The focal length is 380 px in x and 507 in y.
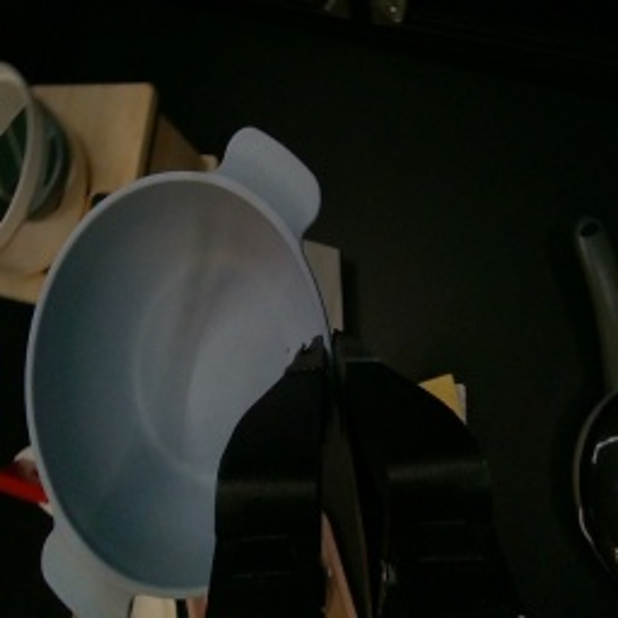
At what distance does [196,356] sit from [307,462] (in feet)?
0.340

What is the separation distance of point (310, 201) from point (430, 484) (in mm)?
84

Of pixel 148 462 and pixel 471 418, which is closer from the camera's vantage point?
pixel 148 462

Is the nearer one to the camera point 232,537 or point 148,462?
point 232,537

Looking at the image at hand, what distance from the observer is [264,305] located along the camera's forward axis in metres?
0.161

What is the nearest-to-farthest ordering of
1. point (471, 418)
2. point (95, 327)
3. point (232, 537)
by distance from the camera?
point (232, 537), point (95, 327), point (471, 418)

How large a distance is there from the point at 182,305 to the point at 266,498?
10.5cm

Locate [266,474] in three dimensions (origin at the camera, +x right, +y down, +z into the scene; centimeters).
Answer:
(-0.8, 2.4, 7.1)

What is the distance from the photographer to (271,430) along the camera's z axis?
3.25 inches

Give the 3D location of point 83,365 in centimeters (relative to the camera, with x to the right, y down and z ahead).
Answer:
(-9.0, 1.7, 14.8)

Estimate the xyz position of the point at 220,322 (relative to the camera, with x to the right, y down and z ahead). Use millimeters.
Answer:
(-39, 5, 163)

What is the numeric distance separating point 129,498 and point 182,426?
0.093 feet

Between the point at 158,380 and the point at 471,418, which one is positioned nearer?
the point at 158,380

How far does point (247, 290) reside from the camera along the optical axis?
16.1 centimetres

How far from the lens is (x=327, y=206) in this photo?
349 mm

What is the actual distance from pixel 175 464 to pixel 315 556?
0.109 m

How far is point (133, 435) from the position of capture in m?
0.157

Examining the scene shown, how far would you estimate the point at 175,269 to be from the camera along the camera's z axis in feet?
0.512

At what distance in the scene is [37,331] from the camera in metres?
0.134

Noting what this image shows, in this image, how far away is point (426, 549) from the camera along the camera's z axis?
69 mm

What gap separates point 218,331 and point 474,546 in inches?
4.75

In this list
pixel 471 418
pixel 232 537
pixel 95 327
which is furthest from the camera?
pixel 471 418

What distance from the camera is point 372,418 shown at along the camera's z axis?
3.39 inches
